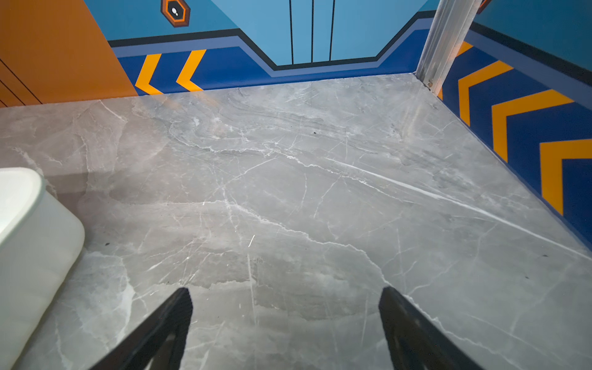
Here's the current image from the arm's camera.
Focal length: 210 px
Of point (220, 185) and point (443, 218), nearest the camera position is point (443, 218).
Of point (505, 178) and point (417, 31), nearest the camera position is point (505, 178).
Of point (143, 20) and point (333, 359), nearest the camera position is point (333, 359).
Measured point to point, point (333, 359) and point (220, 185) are 7 inches apart.
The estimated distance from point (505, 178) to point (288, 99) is 12 inches.
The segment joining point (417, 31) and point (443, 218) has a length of 14 inches.
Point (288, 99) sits 14 inches from the camera.
